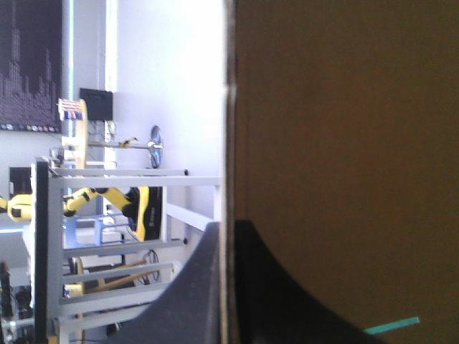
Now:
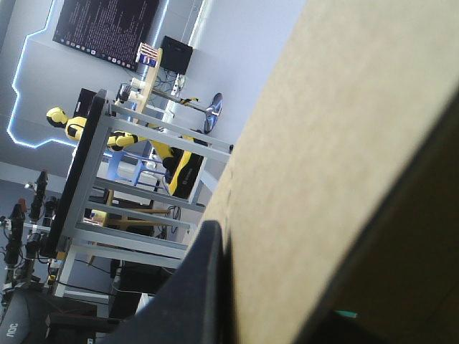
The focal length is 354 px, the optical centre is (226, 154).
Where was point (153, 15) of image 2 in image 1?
[61, 72]
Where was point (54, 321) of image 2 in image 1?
out of view
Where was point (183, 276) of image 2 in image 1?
on the gripper
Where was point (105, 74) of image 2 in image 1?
[31, 146]
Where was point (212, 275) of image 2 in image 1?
on the gripper
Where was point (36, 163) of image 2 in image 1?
out of view
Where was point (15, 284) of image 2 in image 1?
out of view
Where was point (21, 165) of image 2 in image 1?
out of view
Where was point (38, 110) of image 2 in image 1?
out of view
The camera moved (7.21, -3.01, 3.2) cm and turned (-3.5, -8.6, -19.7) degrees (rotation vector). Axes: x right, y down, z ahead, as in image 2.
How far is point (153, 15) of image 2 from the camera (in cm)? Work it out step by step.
Match in image 1: (61, 72)
Lens distortion: small
With the camera's turn undone = (61, 72) rotated by (3.5, 8.6, 19.7) degrees = (157, 13)
Disparity in x = 157 - 153 = 4 px, too small to triangulate
Estimated depth: about 586.1 cm
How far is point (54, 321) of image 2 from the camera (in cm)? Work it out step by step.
Match in image 1: out of view, so can't triangulate
Estimated depth: about 187.6 cm
